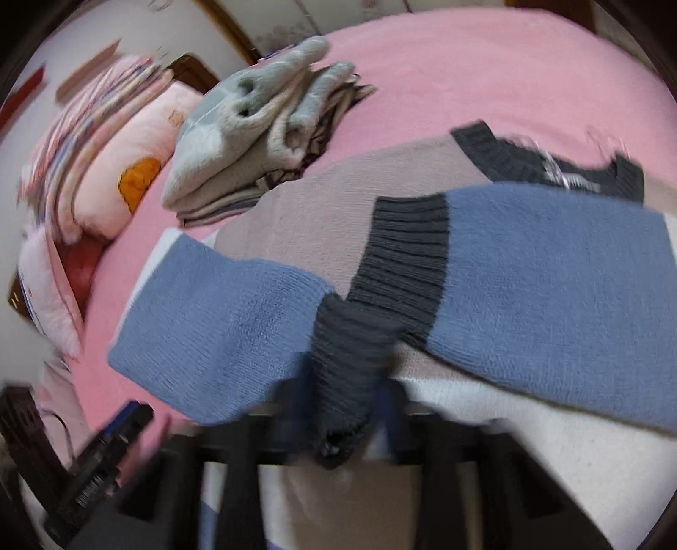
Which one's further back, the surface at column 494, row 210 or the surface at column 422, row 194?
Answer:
surface at column 422, row 194
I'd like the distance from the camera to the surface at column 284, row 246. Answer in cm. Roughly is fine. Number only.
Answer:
18
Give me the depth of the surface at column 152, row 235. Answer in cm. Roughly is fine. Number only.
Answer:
38
